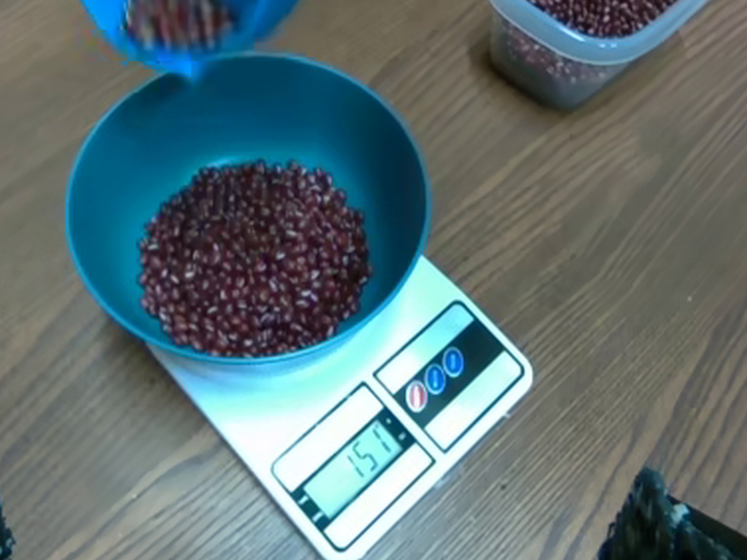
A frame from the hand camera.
Q: The bowl at (113,170): how far in front of the fingers, along the direction the hand points? Tell me briefly.
A: 245mm ahead.
Q: The scale at (399,426): how far in front of the fingers, along the direction the hand points? Tell me briefly.
A: 199mm ahead.
Q: How far sideways must you move the gripper to be aligned with the bowl at (113,170)? Tell me briefly.
A: Something like 104mm to the left.
